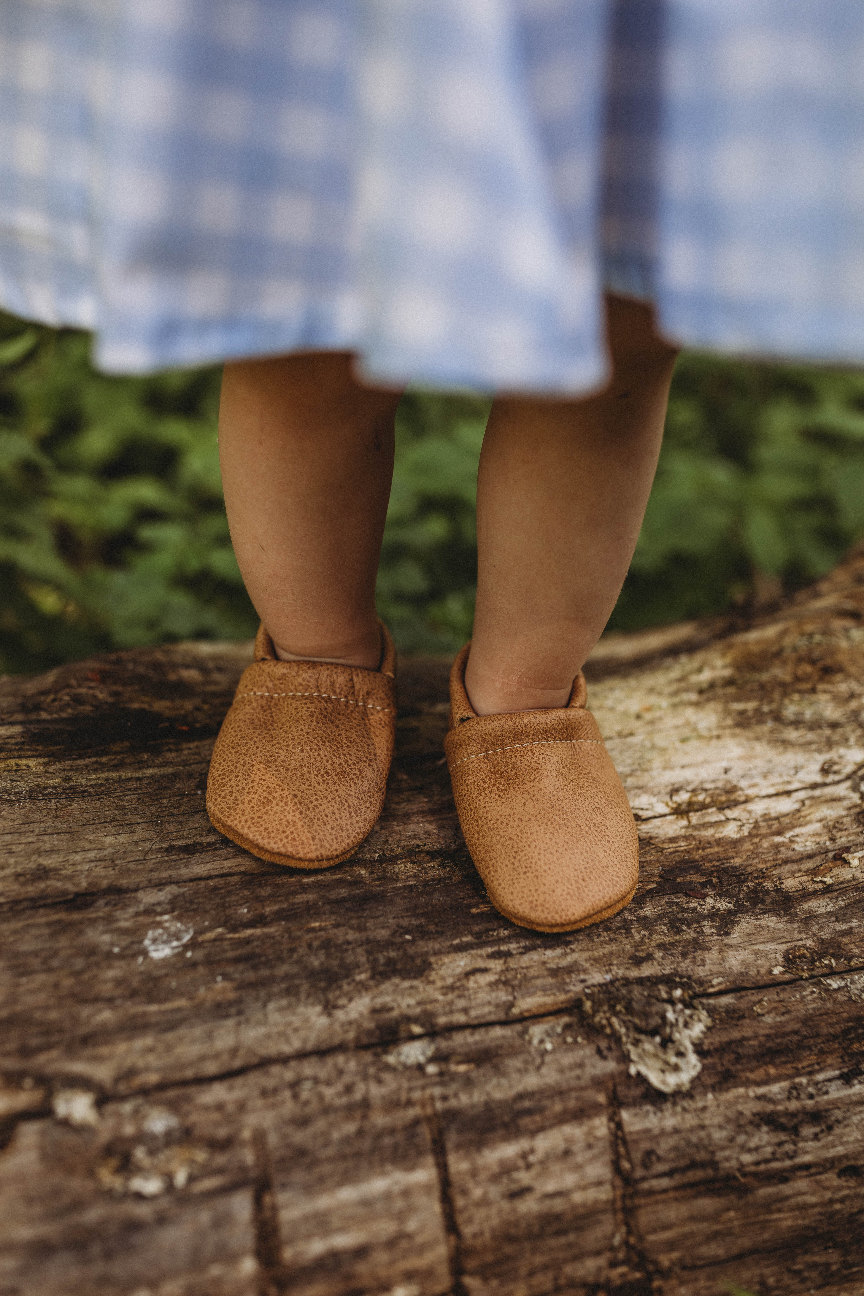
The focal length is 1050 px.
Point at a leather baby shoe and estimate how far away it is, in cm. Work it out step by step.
Pixel: (540, 810)
Endpoints: (465, 647), (592, 921)
Size in pixels = sqrt((592 - 465)^2 + (921 - 647)^2) = 302 px
Physical size ≈ 10.5 cm
Distance from the camera = focal length * physical size / size in pixels = 1050 * 10.5 / 302 = 36.5 cm
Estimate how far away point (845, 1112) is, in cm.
32.0
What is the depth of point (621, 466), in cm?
32.1
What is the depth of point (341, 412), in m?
0.328
